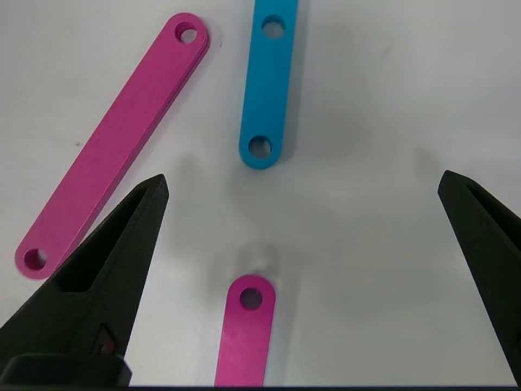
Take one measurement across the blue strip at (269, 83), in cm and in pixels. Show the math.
True size ~ 1.8 cm
Opposite edges: (246, 81), (288, 85)
Apparent size = sqrt((288 - 246)**2 + (85 - 81)**2) = 42 px
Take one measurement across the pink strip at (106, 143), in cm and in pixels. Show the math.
True size ~ 1.9 cm
Opposite edges: (92, 134), (132, 160)
Apparent size = sqrt((132 - 92)**2 + (160 - 134)**2) = 48 px
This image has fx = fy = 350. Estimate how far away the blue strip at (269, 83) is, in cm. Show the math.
Depth = focal length * true size / apparent size = 350 * 1.8 / 42 = 15.0 cm
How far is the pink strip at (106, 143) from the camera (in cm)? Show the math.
Depth = focal length * true size / apparent size = 350 * 1.9 / 48 = 13.9 cm
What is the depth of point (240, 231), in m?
0.154
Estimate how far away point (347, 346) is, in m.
0.155
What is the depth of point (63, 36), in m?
0.151
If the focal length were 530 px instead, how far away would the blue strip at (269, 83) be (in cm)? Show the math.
Depth = focal length * true size / apparent size = 530 * 1.8 / 42 = 22.7 cm
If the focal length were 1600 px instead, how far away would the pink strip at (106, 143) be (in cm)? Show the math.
Depth = focal length * true size / apparent size = 1600 * 1.9 / 48 = 63.3 cm
